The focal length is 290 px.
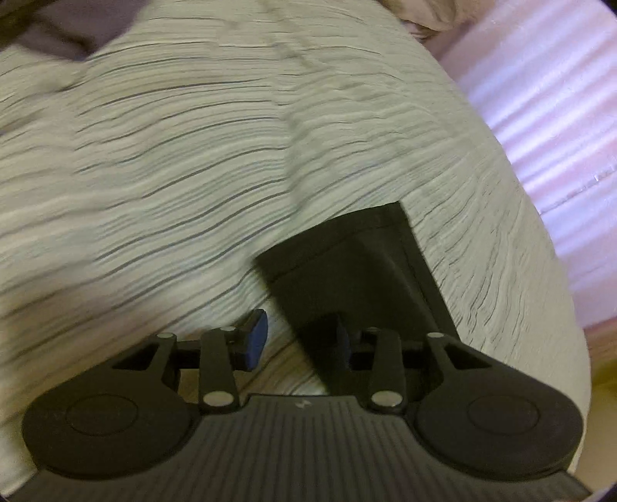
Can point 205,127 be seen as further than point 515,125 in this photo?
No

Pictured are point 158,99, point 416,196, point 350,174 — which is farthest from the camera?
point 416,196

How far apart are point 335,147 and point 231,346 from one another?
18.9 centimetres

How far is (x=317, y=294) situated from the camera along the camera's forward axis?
0.164 meters

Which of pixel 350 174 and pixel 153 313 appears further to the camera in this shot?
pixel 350 174

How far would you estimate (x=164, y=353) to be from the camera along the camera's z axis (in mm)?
80

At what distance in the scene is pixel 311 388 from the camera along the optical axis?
5.68 inches

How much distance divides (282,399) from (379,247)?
0.153m

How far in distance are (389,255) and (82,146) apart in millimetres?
217

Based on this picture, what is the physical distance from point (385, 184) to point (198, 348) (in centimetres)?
21.4

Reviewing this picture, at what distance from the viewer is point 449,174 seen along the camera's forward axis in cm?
35.0

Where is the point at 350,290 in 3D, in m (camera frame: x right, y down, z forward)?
(0.029, 0.027, 0.173)

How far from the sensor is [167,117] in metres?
0.160

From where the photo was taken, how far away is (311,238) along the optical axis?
17.8cm

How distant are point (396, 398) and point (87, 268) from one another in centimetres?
13.1

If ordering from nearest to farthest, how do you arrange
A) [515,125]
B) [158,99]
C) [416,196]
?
[158,99], [416,196], [515,125]

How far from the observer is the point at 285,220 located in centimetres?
17.8

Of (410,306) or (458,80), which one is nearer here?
(410,306)

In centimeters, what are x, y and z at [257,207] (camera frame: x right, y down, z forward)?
(-2.8, -2.4, 17.2)

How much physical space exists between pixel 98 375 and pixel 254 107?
0.206 metres

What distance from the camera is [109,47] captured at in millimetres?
145

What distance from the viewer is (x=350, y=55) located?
0.337 m

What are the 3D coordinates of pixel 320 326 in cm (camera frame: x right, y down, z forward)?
(1.0, 4.5, 15.7)
